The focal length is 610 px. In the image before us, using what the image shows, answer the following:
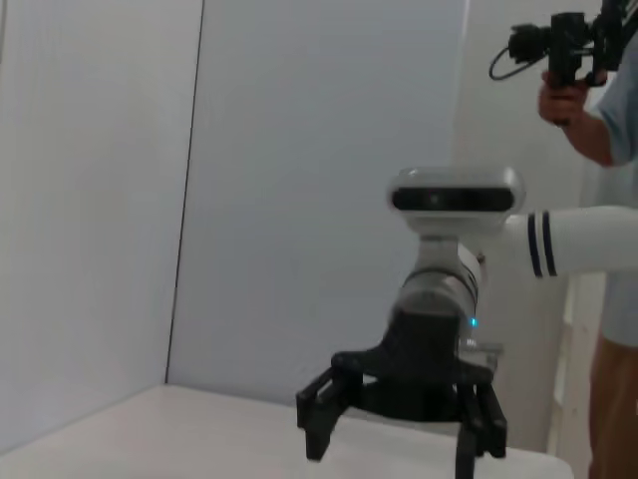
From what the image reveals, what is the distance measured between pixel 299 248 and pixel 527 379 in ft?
4.073

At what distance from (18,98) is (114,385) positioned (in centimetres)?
38.7

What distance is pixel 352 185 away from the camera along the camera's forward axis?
2.874ft

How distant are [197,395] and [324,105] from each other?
1.503 feet

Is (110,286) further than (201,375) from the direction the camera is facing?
No

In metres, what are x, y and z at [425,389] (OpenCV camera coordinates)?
(0.073, 0.096, 0.397)

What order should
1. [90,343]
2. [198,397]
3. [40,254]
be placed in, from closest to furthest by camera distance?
[40,254]
[90,343]
[198,397]

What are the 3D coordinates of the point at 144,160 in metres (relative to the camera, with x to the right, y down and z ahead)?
(-0.221, -0.109, 0.800)

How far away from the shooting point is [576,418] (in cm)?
173.1

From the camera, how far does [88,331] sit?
72.4 centimetres

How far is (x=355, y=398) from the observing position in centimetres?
41.5

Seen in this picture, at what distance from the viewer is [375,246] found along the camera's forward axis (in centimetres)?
87.0

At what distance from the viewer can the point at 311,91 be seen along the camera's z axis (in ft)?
2.915

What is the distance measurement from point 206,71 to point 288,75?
0.125 metres

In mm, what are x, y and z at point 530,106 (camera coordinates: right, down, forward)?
(652, -408, 1828)

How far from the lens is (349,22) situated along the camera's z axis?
0.880 m

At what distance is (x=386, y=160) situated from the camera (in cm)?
86.8

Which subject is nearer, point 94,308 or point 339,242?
point 94,308

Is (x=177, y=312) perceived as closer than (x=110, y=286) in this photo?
No

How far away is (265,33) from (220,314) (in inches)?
16.63

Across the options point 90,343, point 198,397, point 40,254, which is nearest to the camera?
point 40,254

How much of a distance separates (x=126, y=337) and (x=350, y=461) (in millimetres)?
333

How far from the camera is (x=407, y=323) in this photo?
1.300ft
